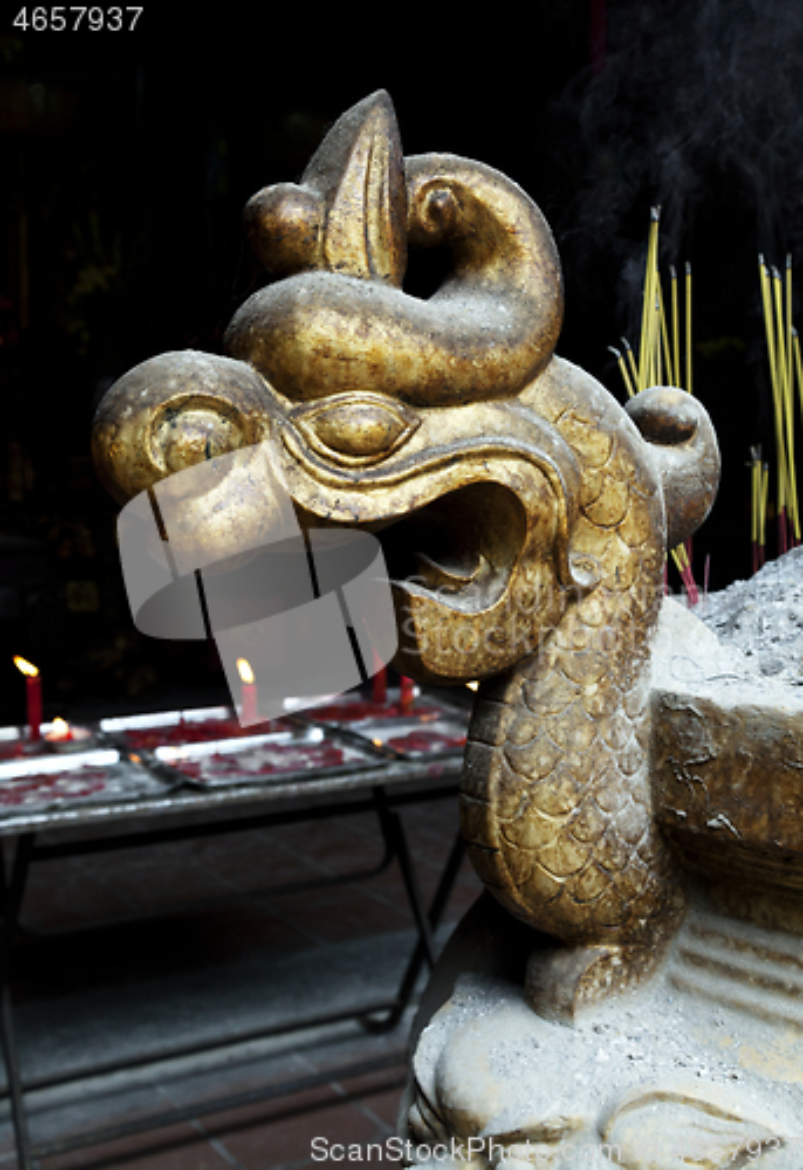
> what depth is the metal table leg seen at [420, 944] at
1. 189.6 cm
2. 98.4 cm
1
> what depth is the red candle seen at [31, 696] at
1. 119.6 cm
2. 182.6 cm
2
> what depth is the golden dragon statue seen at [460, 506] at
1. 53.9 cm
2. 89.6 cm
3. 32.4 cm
2
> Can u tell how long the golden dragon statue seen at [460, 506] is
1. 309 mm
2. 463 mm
2
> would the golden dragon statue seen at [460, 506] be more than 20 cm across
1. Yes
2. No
1
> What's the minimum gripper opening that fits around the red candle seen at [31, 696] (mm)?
16 mm.
